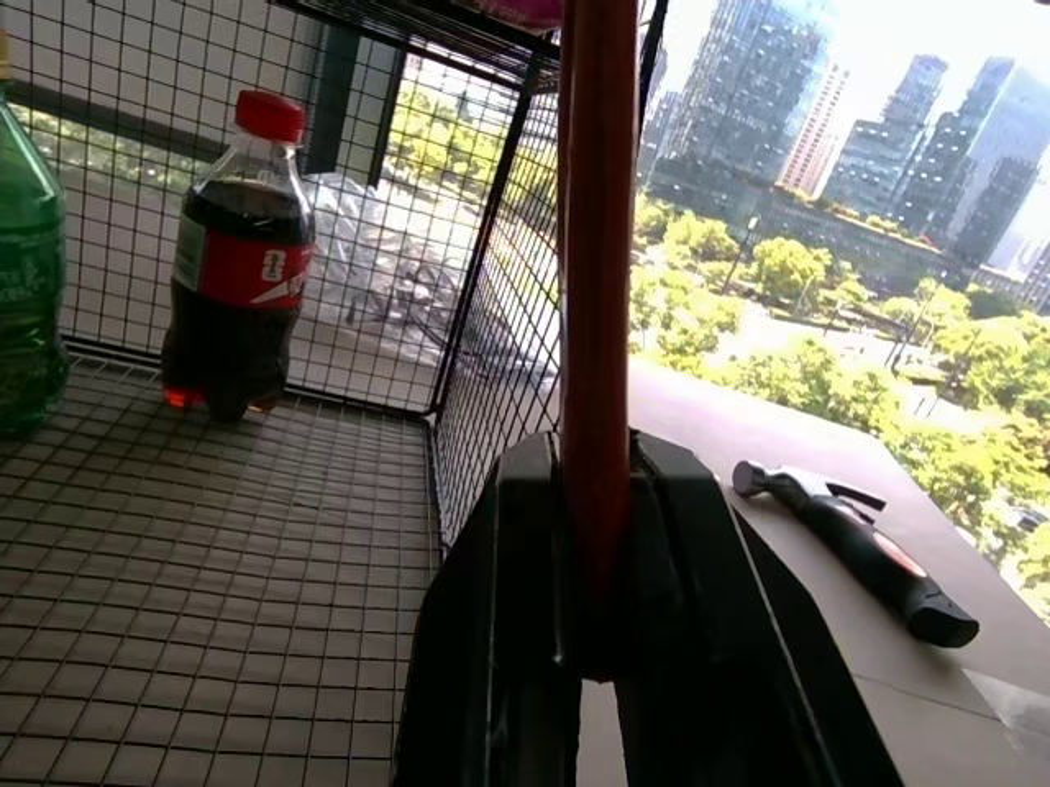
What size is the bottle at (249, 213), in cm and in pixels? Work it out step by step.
Actual span ≈ 15.2 cm
Endpoints: (216, 421), (269, 93)
Span in the image = √((269 − 216)² + (421 − 93)²) = 332 px
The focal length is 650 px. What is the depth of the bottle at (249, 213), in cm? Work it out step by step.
Distance from the camera = focal length × actual span / span in the image = 650 × 15.2 / 332 = 29.8 cm
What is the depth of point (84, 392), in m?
0.314
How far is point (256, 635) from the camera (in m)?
0.224
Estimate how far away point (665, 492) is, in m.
0.069
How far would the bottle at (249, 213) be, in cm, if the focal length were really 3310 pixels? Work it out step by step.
Distance from the camera = focal length × actual span / span in the image = 3310 × 15.2 / 332 = 151.5 cm
